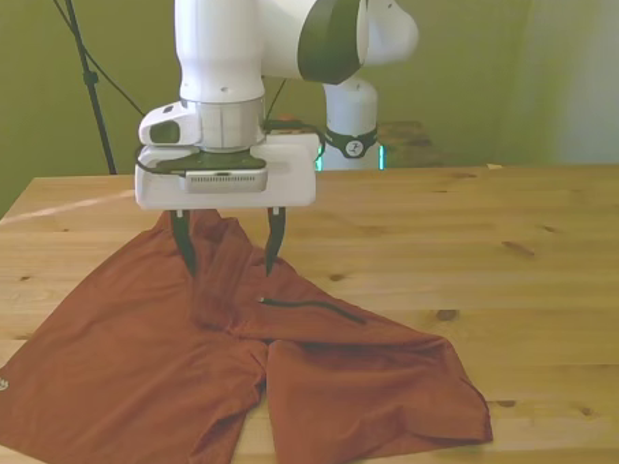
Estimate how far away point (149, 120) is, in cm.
55.5
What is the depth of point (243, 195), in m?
0.592
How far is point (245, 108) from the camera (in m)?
0.531
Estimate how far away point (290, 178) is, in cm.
58.6
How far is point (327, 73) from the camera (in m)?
0.555
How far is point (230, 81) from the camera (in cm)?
51.6
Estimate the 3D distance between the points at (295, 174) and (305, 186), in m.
0.018
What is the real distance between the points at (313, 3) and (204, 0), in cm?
12.0
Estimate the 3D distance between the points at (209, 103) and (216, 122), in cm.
2.0
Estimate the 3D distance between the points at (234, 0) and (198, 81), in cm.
8.2
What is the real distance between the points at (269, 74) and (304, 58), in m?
0.057
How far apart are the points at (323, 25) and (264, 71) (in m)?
0.090
